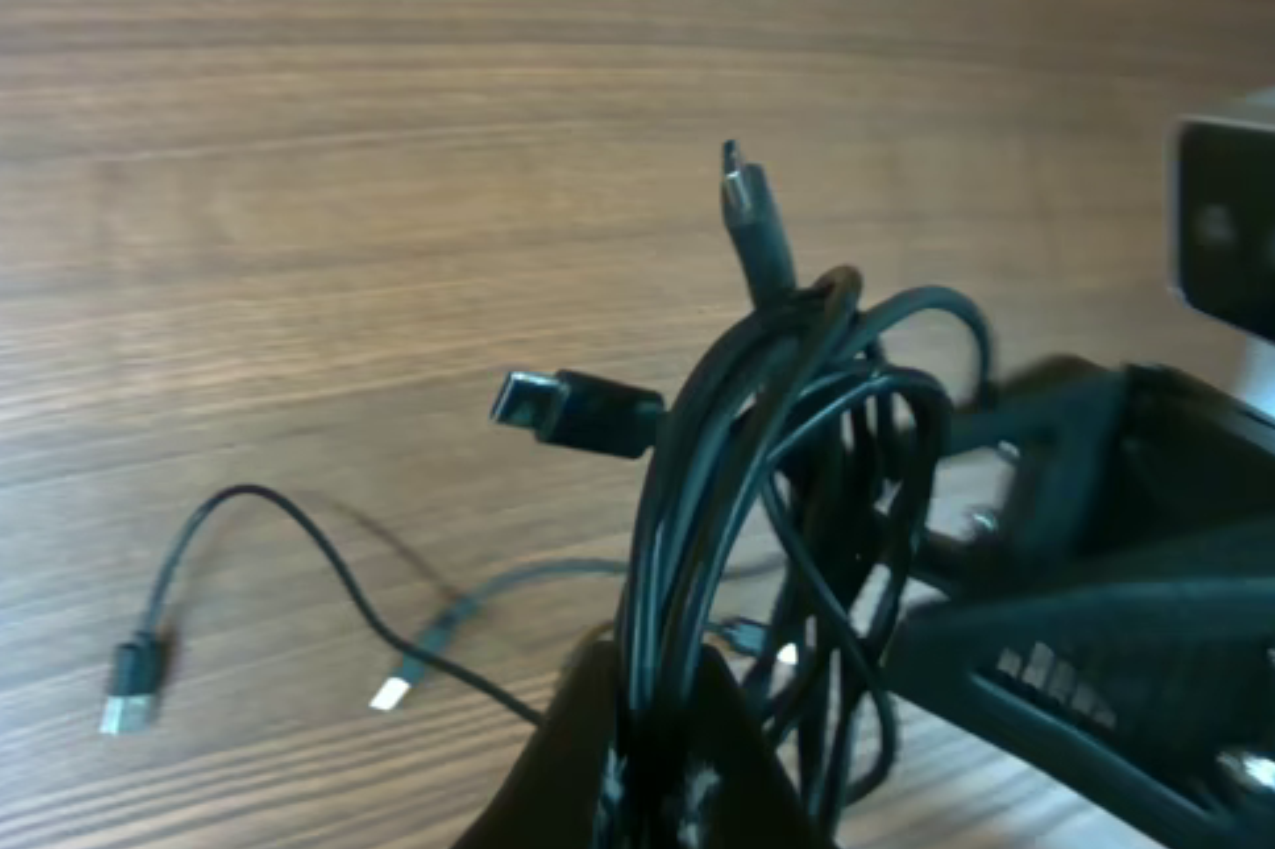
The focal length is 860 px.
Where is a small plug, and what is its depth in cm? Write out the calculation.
Location: (138, 660)
Edge pixels: (126, 732), (144, 634)
Size in pixels = √((144 - 126)² + (732 - 634)²) = 100 px
Actual size ≈ 3.2 cm
Distance from the camera = focal length · actual size / size in pixels = 860 · 3.2 / 100 = 27.5 cm
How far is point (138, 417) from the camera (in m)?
0.31
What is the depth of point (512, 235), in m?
0.38
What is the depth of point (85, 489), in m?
0.30
